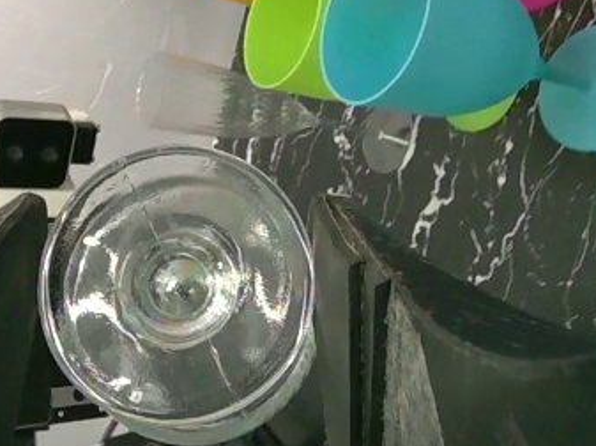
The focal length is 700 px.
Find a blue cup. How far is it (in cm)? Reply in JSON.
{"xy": [427, 36], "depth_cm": 29.6}
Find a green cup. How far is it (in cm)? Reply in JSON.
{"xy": [290, 4], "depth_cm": 43.7}
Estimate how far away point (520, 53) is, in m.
0.330
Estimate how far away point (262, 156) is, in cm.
73.5
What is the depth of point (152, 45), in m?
0.830
